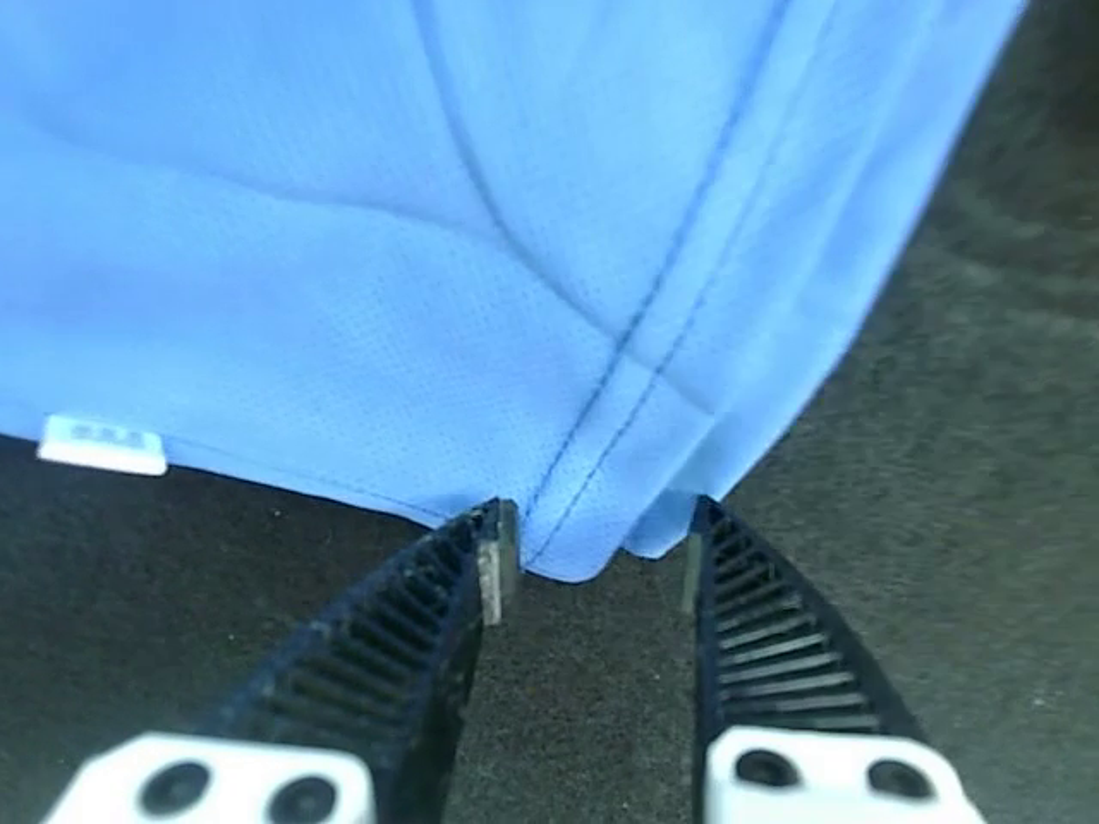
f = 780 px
Relative to the camera, the blue shirt located at column 517, row 258 sits at a depth of 125 millimeters.
In camera coordinates, the small white label located at column 103, row 443 has a depth of 133 millimeters.
The actual length of the small white label located at column 103, row 443 is close to 20 millimeters.
